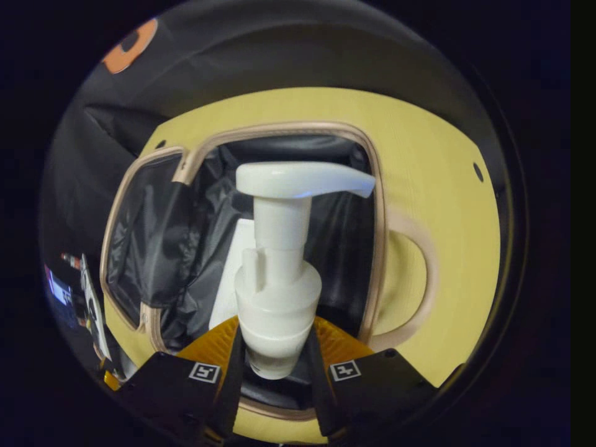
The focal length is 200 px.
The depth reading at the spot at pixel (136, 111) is 38.1 cm.
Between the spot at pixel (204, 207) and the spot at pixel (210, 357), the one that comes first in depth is the spot at pixel (210, 357).
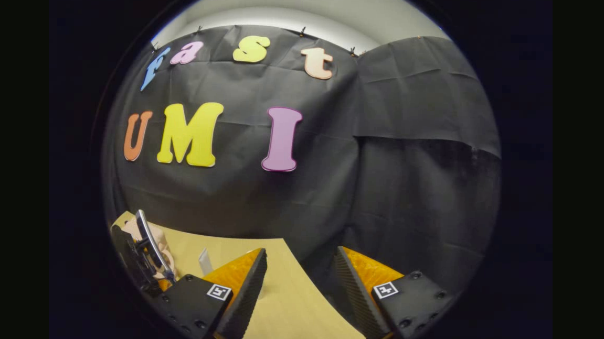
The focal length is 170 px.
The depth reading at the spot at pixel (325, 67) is 83.4 cm.
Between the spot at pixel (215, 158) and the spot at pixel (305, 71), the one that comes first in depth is the spot at pixel (215, 158).
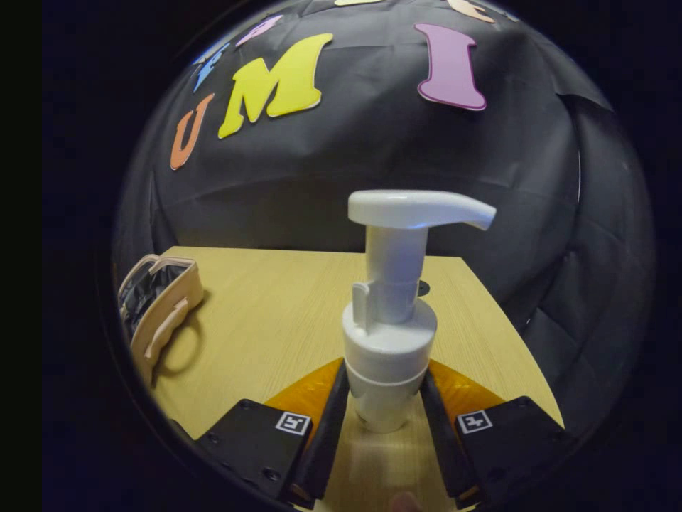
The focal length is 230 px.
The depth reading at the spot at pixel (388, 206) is 7.1 cm.
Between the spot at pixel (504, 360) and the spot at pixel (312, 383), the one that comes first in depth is the spot at pixel (312, 383).
